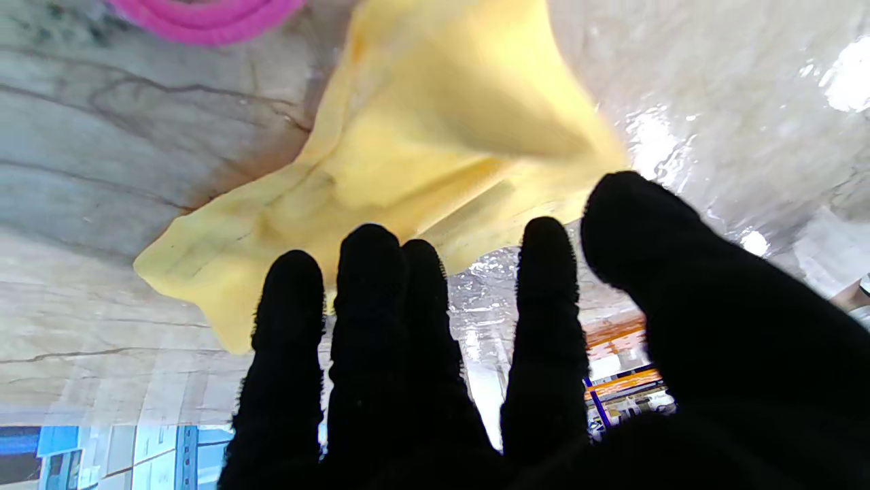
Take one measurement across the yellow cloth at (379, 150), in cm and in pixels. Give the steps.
Actual span ≈ 16.1 cm
Edges: (135, 261), (566, 66)
Span in the image = sqrt((566 - 135)^2 + (261 - 66)^2) = 473 px
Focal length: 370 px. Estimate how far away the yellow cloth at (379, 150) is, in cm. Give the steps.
Depth = focal length * actual span / span in the image = 370 * 16.1 / 473 = 12.6 cm
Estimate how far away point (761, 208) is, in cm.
21.0
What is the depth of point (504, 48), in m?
0.093
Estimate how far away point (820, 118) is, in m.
0.148
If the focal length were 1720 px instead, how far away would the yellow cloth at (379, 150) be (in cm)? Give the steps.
Depth = focal length * actual span / span in the image = 1720 * 16.1 / 473 = 58.5 cm
